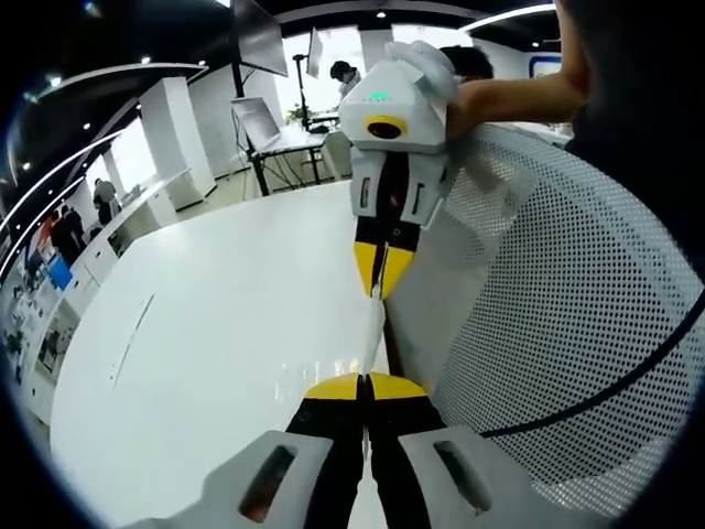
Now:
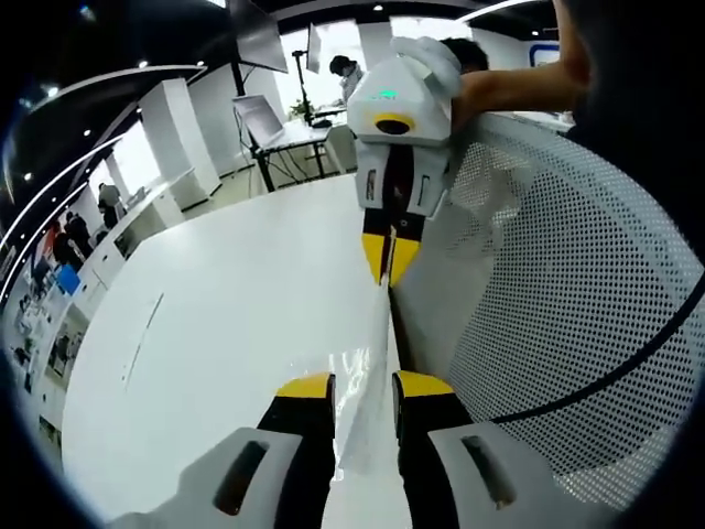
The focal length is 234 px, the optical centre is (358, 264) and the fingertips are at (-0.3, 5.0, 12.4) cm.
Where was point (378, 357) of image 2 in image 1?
[368, 369]
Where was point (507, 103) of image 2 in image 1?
[505, 113]
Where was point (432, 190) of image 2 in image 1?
[427, 198]
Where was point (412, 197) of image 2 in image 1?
[406, 205]
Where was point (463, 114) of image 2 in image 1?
[460, 123]
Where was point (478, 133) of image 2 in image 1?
[476, 144]
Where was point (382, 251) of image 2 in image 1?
[374, 261]
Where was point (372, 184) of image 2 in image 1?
[367, 192]
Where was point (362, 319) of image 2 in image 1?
[352, 328]
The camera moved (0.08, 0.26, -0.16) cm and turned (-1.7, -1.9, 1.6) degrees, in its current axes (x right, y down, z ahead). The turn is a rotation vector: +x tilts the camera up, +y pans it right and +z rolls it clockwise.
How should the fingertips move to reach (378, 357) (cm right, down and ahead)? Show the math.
Match in image 1: (368, 369)
Lens distortion: small
Without the rotation = (368, 369) rotated by (1.7, 1.9, -1.6) degrees = (378, 361)
Parallax in y = 361 − 357 = 4 px, too small to triangulate
Depth by eye ≈ 20.0 cm
Right of the camera ≈ 1.7 cm
Down from the camera ≈ 8.4 cm
From the fingertips = (right, down, depth) − fingertips = (1.7, 8.4, 20.0) − (-0.3, 5.0, 12.4) = (2.0, 3.4, 7.6) cm
Between the fingers? no
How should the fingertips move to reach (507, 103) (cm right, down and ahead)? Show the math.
Match in image 1: (505, 113)
Lens distortion: too large to triangulate
Depth by eye ≈ 16.0 cm
Right of the camera ≈ 15.3 cm
Down from the camera ≈ -16.7 cm
From the fingertips = (right, down, depth) − fingertips = (15.3, -16.7, 16.0) − (-0.3, 5.0, 12.4) = (15.6, -21.7, 3.6) cm
Between the fingers? no
